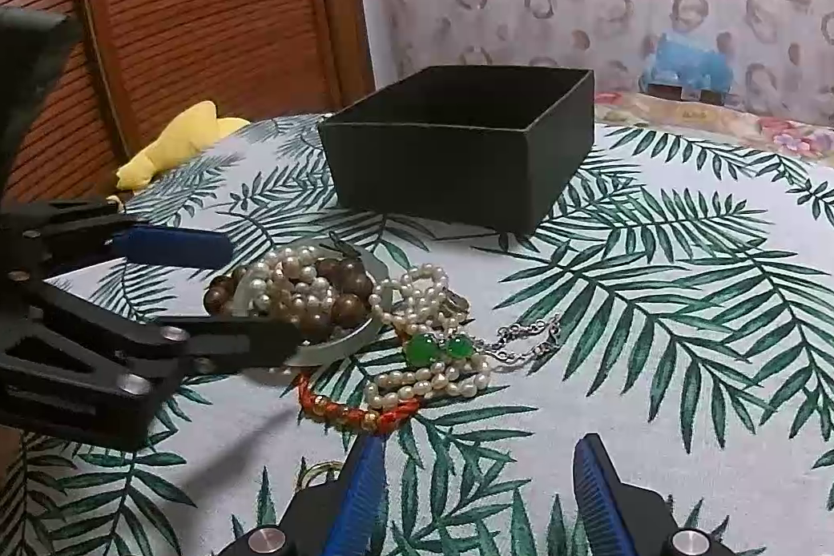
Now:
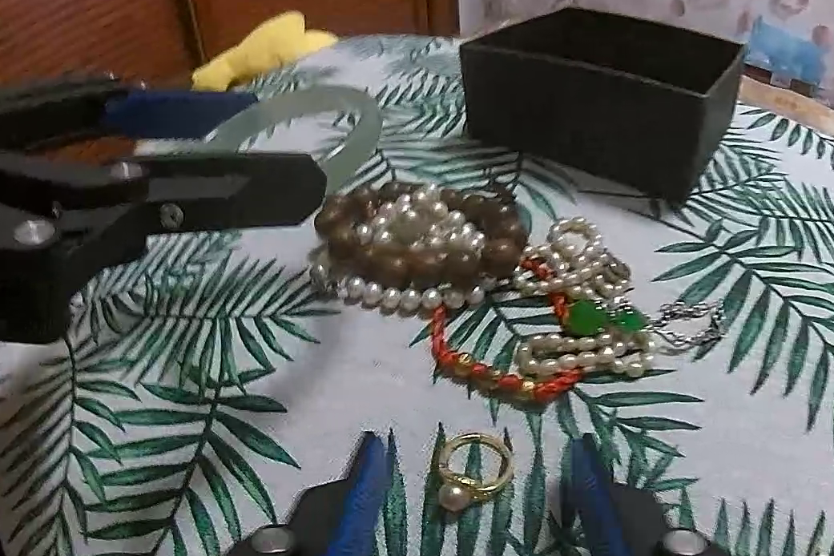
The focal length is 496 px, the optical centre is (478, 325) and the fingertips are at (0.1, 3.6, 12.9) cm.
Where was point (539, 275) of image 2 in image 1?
[389, 320]
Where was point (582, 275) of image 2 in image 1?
[422, 315]
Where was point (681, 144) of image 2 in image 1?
[513, 179]
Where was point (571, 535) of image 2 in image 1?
[411, 540]
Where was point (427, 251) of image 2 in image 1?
[287, 314]
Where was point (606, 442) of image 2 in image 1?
[441, 457]
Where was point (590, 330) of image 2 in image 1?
[424, 362]
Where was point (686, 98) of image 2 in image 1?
[513, 137]
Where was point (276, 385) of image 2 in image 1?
[178, 443]
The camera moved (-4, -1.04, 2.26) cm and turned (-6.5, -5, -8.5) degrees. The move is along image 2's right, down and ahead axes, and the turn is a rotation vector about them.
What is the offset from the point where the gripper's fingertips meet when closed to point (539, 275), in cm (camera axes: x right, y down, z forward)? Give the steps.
In image 1: (389, 320)
Lens distortion: small
With the camera's turn undone = (389, 320) rotated by (6.5, 5, 8.5) degrees = (438, 254)
Parallax in x = 438 - 539 = -101 px
Pixels from centre = 438 - 478 = -40 px
Depth = (focal length * move right - pixels from centre * move ahead) / parallax = (496 * (-4) - (-40) * 2.26) / (-101) = (-1984 - (-90.4)) / (-101) = -1893.6 / (-101) = 18.7 cm
Right of the camera = (x - centre x) * depth / focal length = (539 - 478) * 18.7 / 496 = 2.3 cm
Down from the camera = (y - centre y) * depth / focal length = (275 - 325) * 18.7 / 496 = -1.9 cm
From the fingertips = (right, down, depth) - fingertips = (2.3, -1.9, 18.7) - (0.1, 3.6, 12.9) = (2.2, -5.5, 5.8) cm
Between the fingers? no
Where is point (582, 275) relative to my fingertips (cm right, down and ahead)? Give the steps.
In image 1: (422, 315)
Lens distortion: small
With the camera's turn undone = (422, 315) rotated by (6.5, 5, 8.5) degrees = (471, 254)
Parallax in x = 471 - 582 = -111 px
Pixels from centre = 471 - 478 = -7 px
Depth = (focal length * move right - pixels from centre * move ahead) / parallax = (496 * (-4) - (-7) * 2.26) / (-111) = (-1984 - (-15.82)) / (-111) = -1968.18 / (-111) = 17.7 cm
Right of the camera = (x - centre x) * depth / focal length = (582 - 478) * 17.7 / 496 = 3.7 cm
Down from the camera = (y - centre y) * depth / focal length = (275 - 325) * 17.7 / 496 = -1.8 cm
From the fingertips = (right, down, depth) - fingertips = (3.7, -1.8, 17.7) - (0.1, 3.6, 12.9) = (3.6, -5.4, 4.8) cm
Between the fingers? no
